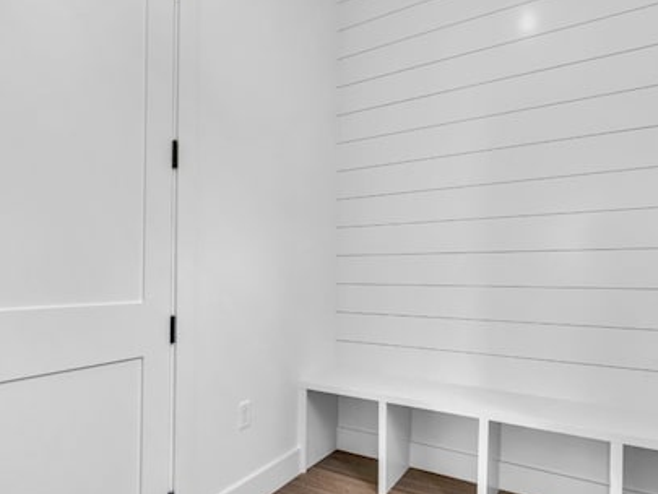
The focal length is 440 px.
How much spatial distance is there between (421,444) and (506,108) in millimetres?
1763

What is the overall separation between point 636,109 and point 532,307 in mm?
932

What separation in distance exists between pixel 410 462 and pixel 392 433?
37 cm

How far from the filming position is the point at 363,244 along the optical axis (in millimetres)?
2545

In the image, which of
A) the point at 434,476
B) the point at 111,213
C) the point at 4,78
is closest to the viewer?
the point at 4,78

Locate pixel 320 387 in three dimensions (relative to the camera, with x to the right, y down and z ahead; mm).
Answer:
(-42, 713, 2162)

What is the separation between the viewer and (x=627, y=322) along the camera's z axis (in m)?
1.85

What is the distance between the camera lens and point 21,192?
1200 mm

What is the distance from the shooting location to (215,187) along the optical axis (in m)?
1.78

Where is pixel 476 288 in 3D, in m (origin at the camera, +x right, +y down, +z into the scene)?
(0.73, 0.21, 2.18)

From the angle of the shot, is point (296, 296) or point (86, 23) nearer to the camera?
point (86, 23)

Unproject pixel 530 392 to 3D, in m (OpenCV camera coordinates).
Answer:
(0.94, 0.68, 2.02)

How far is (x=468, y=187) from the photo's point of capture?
7.34ft

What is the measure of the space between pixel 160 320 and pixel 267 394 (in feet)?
2.33

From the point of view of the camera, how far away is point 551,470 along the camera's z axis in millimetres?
1966

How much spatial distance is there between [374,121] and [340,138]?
0.78 ft

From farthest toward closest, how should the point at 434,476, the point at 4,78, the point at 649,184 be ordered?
the point at 434,476, the point at 649,184, the point at 4,78

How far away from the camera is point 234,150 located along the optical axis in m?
1.89

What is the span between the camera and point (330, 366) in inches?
98.9

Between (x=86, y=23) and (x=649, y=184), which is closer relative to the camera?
(x=86, y=23)

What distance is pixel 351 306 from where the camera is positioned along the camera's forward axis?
256 cm

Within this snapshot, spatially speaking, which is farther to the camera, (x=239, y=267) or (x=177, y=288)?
(x=239, y=267)

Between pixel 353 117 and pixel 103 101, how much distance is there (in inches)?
60.1
